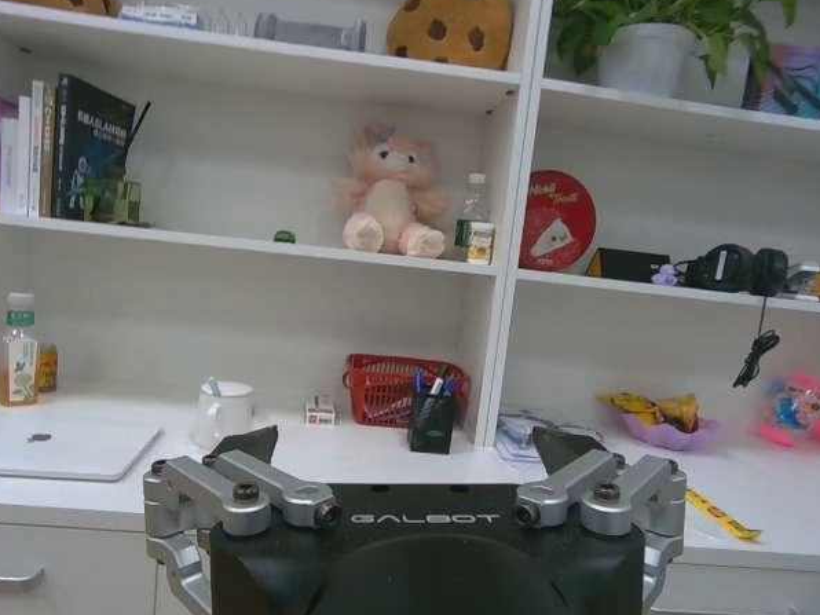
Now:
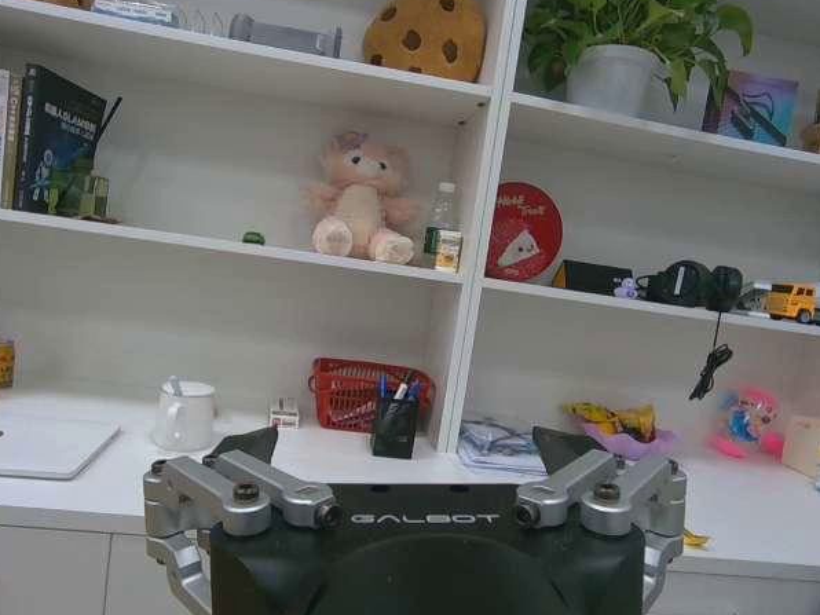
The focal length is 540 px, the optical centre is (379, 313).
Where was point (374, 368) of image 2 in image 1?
[408, 363]
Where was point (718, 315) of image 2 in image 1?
[763, 300]
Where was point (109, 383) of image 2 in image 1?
[148, 384]
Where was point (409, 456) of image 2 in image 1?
[446, 450]
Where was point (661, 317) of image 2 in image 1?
[702, 303]
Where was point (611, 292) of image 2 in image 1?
[649, 279]
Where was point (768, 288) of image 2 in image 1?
[816, 269]
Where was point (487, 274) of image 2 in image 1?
[521, 265]
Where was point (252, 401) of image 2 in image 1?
[290, 398]
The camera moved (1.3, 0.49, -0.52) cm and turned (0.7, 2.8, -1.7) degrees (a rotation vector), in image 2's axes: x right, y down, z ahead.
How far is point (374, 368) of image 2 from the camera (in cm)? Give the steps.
Same point in image 1: (408, 363)
Lens distortion: small
With the camera's turn undone = (408, 363) rotated by (-0.7, -2.8, 1.7) degrees = (380, 370)
Disparity in x = 380 - 374 = 6 px, too small to triangulate
Estimated depth ≈ 123.6 cm
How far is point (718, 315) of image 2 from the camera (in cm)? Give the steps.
Same point in image 1: (763, 300)
Lens distortion: small
With the camera's turn undone = (763, 300) rotated by (-0.7, -2.8, 1.7) degrees = (725, 318)
Disparity in x = 725 - 718 = 7 px, too small to triangulate
Estimated depth ≈ 107.0 cm
